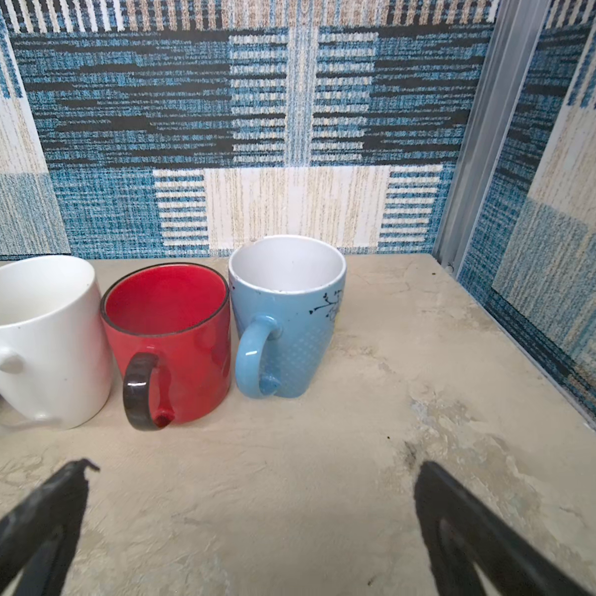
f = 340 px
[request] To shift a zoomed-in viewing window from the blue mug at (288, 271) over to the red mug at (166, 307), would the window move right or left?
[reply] Left
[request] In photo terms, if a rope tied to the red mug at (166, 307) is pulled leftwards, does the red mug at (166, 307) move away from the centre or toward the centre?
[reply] Away from the centre
